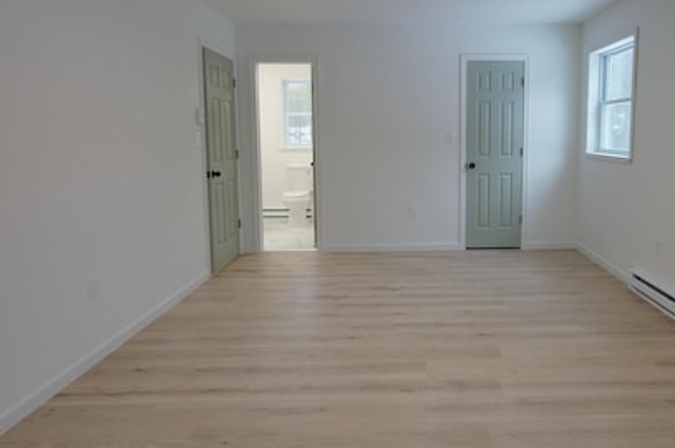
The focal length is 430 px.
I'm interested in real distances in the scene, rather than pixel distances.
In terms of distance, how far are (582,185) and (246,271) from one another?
3613 millimetres

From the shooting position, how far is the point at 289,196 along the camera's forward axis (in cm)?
641

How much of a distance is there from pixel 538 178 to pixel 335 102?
2392 mm

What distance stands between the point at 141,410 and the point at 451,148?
3.57m

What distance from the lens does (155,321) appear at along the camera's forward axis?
3.42m

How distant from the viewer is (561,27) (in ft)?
13.6

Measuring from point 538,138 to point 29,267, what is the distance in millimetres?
4329

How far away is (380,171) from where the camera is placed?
15.6ft

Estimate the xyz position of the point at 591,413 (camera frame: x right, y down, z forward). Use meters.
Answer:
(1.17, 0.87, 1.92)

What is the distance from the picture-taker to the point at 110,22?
2.79 metres

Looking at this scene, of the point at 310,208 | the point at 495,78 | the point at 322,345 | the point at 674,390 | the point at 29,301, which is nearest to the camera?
the point at 674,390

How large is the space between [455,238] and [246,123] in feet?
8.59

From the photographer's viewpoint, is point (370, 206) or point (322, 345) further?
point (370, 206)

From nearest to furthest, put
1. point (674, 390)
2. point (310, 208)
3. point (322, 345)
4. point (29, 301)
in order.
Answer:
1. point (674, 390)
2. point (29, 301)
3. point (322, 345)
4. point (310, 208)

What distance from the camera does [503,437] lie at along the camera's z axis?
6.06ft

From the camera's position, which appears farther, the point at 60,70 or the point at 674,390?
the point at 60,70

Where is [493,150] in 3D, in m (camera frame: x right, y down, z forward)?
(1.75, -0.82, 4.54)

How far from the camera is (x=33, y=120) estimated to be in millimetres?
2307

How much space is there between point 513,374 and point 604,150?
2.85 m

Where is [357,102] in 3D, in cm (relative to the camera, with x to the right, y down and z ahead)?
(25, -134, 465)

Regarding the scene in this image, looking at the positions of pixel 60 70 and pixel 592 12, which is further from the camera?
pixel 592 12

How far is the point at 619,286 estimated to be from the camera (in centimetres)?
341

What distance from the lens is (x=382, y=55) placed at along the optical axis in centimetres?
451
